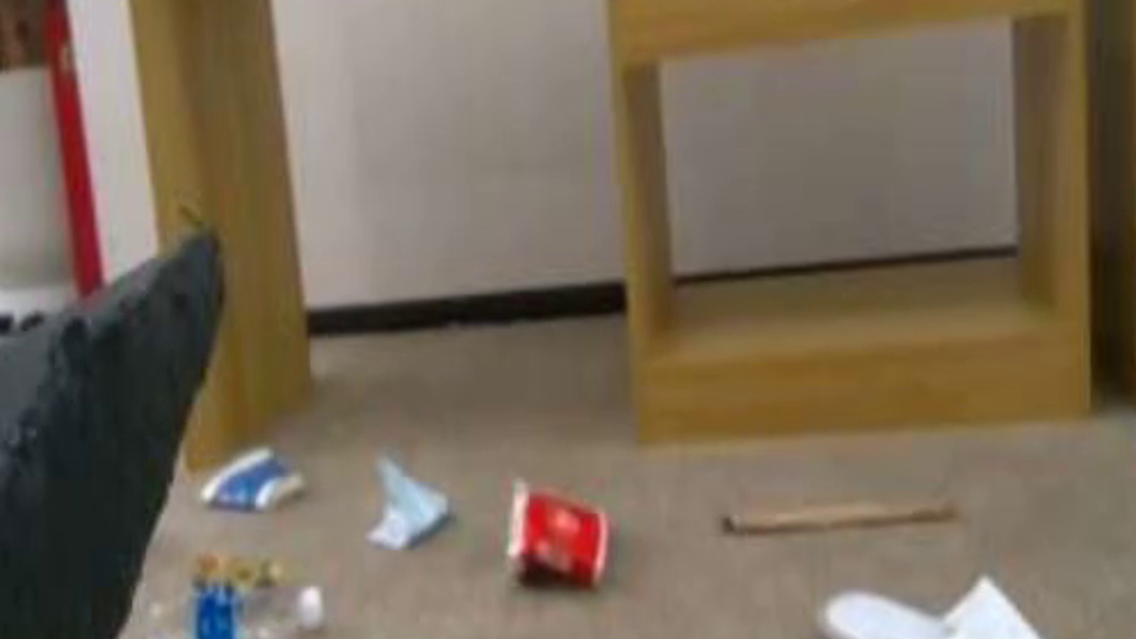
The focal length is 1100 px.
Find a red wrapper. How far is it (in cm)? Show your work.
Position in the image: (557, 542)
Edge pixels: (509, 531), (611, 542)
Span in the image = sqrt((611 - 509)^2 + (542 - 531)^2) = 103 px
Actual span ≈ 11.1 cm
Depth = focal length * actual span / span in the image = 1100 * 11.1 / 103 = 118.5 cm
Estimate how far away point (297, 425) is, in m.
1.769
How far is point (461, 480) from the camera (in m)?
1.479
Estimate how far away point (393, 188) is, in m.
2.210
